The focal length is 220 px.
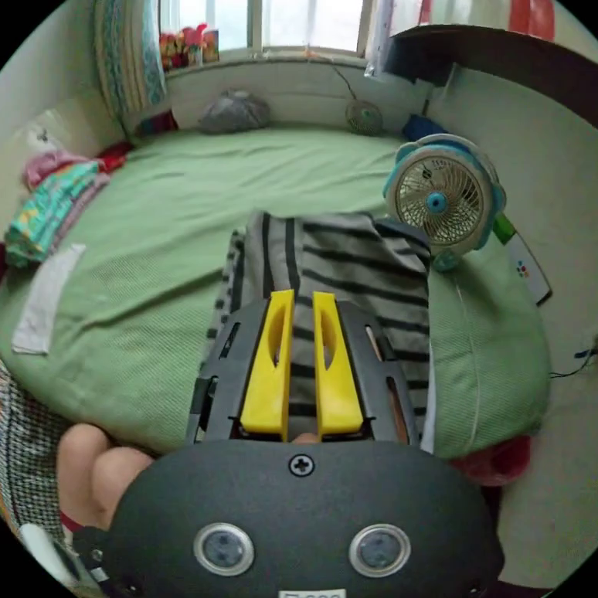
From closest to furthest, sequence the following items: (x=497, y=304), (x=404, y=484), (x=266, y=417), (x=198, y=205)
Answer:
1. (x=404, y=484)
2. (x=266, y=417)
3. (x=497, y=304)
4. (x=198, y=205)

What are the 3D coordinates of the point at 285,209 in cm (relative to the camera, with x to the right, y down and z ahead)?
(-3.5, -22.5, 51.9)

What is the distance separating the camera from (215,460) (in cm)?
4.4

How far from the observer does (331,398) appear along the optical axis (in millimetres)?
67

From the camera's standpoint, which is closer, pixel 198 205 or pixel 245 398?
pixel 245 398

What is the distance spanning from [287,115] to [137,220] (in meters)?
0.976

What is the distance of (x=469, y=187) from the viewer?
30.2cm

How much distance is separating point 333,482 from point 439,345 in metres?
0.377

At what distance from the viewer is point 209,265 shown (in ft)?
1.394

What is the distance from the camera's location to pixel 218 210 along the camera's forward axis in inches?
20.76

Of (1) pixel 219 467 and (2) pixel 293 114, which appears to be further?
(2) pixel 293 114

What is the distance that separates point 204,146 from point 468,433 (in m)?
1.352

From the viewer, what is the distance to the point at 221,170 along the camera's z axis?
67.8 cm

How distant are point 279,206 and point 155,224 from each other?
0.353 m

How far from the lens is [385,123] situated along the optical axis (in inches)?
36.50

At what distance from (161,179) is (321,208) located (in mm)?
651

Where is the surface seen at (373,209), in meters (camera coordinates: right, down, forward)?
(0.185, -0.224, 0.495)

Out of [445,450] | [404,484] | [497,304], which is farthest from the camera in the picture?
[497,304]

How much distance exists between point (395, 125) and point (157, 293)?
4.616ft

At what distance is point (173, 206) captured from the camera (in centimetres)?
55.3

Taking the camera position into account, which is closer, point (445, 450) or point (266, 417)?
point (266, 417)

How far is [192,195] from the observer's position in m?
0.581

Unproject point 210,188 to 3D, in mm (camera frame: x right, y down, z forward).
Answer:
(-283, -351, 605)
